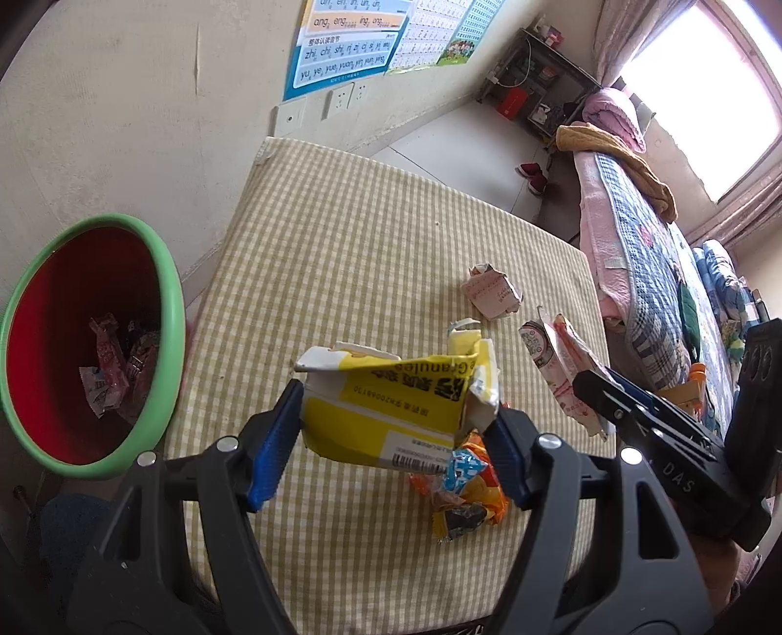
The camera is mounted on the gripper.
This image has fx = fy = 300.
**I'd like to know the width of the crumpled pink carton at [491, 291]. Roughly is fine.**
0.05 meters.

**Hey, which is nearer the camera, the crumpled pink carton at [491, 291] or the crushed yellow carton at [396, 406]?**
The crushed yellow carton.

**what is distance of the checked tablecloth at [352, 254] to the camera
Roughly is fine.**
0.30 meters.

